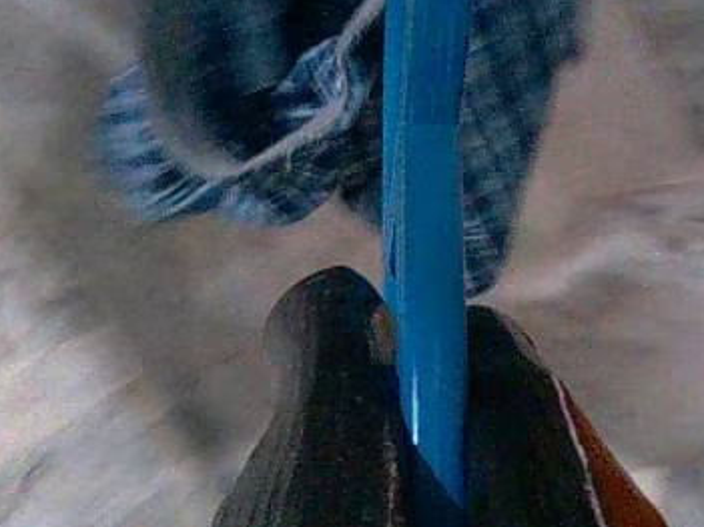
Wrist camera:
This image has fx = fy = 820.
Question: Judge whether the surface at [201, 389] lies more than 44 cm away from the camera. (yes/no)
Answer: yes

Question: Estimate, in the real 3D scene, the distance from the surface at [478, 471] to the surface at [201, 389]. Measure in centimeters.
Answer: Approximately 67.3 cm.

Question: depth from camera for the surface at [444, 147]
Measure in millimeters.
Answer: About 87 mm.

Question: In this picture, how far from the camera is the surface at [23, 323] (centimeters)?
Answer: Maybe 72.7 cm.

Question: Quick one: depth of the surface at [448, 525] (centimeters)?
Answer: About 6.3 cm.

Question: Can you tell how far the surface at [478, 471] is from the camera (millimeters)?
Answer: I'd estimate 65 mm.

